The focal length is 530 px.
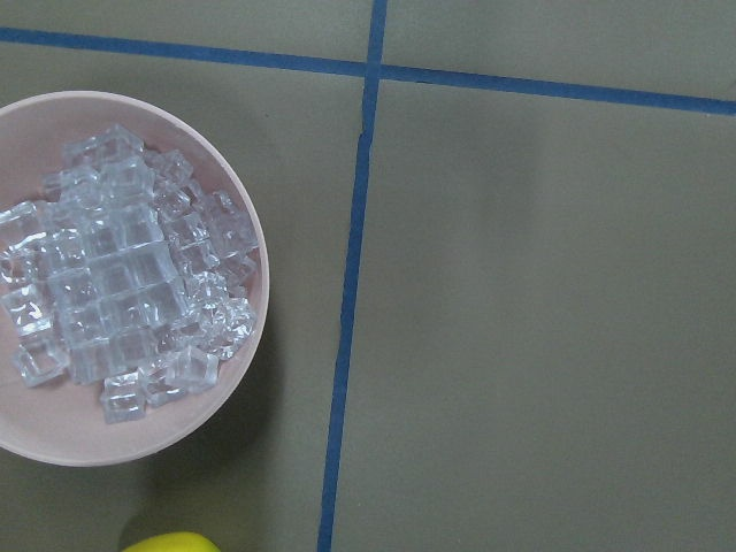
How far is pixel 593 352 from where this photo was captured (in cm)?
38.5

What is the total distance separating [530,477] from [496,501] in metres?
0.031

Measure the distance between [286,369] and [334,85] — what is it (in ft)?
0.676

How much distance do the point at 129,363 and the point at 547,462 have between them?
0.296 metres

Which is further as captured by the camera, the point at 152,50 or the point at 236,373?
the point at 152,50

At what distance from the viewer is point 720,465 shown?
0.388 meters

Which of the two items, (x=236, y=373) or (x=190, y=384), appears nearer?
(x=236, y=373)

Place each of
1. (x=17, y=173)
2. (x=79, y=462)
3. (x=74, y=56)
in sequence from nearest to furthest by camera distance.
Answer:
(x=79, y=462), (x=17, y=173), (x=74, y=56)

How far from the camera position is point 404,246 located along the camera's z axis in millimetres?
382

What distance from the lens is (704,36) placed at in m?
0.378

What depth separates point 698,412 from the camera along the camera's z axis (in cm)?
38.7

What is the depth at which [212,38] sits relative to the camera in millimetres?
376

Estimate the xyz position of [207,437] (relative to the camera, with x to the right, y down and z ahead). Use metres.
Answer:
(-0.118, 0.119, 0.386)

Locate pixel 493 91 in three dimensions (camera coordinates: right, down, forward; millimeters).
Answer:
(88, -130, 378)

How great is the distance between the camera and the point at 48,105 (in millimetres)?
286

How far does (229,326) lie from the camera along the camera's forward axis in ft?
1.055

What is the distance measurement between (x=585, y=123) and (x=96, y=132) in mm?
324

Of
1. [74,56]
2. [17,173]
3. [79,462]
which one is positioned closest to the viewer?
[79,462]

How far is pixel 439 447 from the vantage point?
38.7 centimetres

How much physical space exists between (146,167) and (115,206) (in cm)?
3.0

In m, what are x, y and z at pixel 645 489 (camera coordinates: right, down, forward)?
(0.202, 0.158, 0.389)

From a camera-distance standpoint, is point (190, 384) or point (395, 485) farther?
point (395, 485)

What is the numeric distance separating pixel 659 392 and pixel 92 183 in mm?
408
